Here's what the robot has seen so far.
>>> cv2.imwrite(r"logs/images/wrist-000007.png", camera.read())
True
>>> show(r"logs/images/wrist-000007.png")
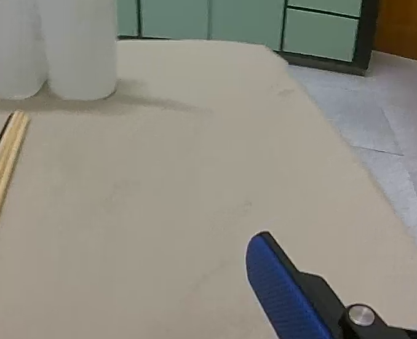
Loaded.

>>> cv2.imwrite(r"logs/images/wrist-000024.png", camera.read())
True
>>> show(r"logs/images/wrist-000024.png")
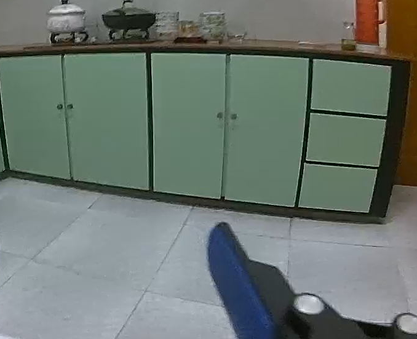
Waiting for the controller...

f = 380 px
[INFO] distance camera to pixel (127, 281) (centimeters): 133.3
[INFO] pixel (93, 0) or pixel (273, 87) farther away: pixel (93, 0)
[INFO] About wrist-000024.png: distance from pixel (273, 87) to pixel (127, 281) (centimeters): 99.1
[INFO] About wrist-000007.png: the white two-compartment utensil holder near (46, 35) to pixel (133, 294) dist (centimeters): 24.2
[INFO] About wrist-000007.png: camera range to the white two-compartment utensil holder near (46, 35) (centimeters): 30.0
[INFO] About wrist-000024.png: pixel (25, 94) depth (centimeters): 186.3
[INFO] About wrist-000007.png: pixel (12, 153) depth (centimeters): 25.5
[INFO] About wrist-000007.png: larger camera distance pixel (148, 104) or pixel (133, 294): pixel (148, 104)
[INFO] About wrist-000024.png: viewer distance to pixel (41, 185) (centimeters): 203.5
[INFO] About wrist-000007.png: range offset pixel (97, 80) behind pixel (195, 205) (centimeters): 9.3
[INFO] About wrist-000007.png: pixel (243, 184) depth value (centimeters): 26.1
